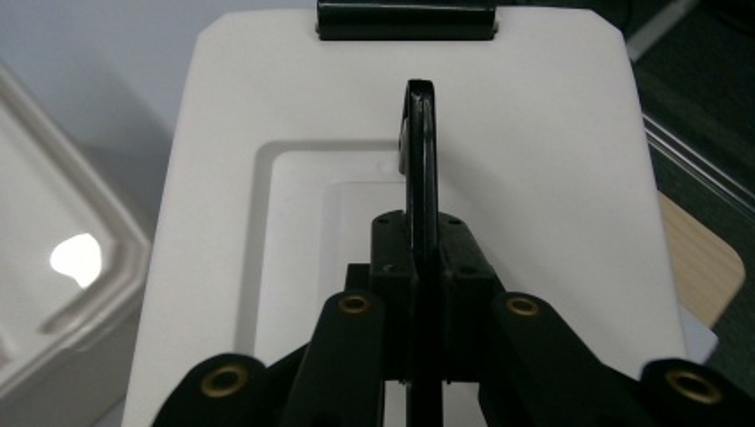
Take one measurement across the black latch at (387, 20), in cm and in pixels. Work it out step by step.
Physical size ≈ 7.4 cm
Endpoints: (317, 20), (494, 20)
Apparent size = 494 − 317 = 177 px
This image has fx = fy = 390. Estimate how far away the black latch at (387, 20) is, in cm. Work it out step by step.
Distance from the camera = focal length × physical size / apparent size = 390 × 7.4 / 177 = 16.3 cm
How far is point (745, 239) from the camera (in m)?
1.026
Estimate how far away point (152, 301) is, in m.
0.121
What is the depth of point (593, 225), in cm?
12.8
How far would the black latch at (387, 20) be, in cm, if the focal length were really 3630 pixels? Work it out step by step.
Distance from the camera = focal length × physical size / apparent size = 3630 × 7.4 / 177 = 151.8 cm
